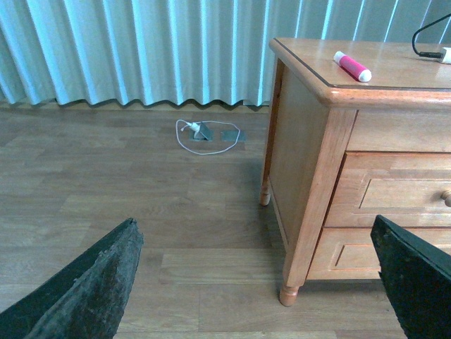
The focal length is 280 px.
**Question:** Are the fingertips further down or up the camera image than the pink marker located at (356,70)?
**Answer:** Down.

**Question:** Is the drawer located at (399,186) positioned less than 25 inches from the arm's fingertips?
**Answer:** Yes.

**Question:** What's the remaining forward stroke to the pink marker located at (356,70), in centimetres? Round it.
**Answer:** Approximately 31 centimetres.

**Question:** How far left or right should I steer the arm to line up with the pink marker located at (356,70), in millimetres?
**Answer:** 165 millimetres right.

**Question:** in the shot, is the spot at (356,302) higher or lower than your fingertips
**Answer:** Lower.

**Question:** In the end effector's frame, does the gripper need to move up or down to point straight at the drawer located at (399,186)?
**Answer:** Down.

